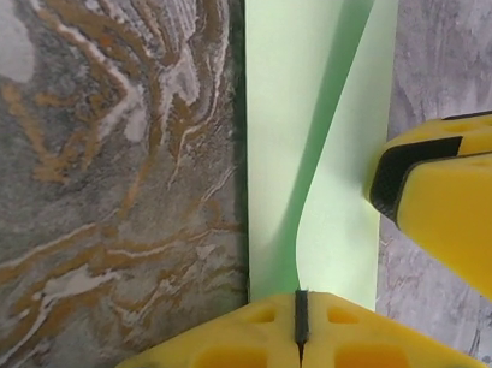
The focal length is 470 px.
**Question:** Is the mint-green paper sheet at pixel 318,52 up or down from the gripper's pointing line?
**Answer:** up

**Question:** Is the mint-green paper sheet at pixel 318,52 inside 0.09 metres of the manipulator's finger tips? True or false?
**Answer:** true

